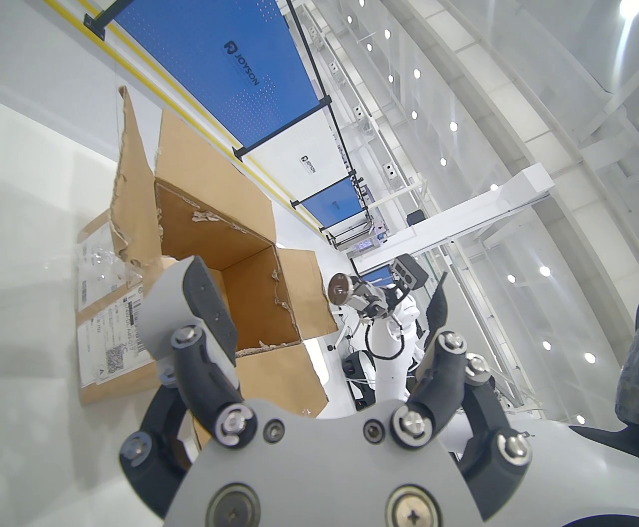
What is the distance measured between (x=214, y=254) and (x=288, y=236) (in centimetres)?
272.2

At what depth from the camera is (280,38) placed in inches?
67.03

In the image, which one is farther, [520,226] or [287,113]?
[520,226]

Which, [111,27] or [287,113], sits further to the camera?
[287,113]

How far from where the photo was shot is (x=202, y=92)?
187.2 centimetres

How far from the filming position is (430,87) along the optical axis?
6.841 metres

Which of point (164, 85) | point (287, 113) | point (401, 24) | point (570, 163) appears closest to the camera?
point (164, 85)

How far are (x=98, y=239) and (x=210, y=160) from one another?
207 millimetres

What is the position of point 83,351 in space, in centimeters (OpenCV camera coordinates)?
(-29.6, 10.7, 27.0)

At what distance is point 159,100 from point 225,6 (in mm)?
779

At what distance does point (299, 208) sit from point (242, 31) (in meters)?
2.570

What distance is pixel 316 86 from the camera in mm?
2220

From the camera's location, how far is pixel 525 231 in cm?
660.3

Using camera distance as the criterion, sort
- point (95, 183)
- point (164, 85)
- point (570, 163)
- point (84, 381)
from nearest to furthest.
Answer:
point (84, 381)
point (95, 183)
point (164, 85)
point (570, 163)

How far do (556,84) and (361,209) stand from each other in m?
5.442

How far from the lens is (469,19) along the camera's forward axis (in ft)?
18.534

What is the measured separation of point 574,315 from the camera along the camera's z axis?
5.581 meters

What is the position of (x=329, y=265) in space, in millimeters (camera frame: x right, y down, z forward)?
(68, 27, 4601)

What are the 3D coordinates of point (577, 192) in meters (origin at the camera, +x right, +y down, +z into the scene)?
(5.874, -1.674, 5.112)

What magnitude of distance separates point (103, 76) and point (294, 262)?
1723 mm

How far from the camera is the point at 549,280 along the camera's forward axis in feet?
20.014

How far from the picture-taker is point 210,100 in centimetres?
195.2

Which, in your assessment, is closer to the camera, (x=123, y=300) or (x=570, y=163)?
(x=123, y=300)
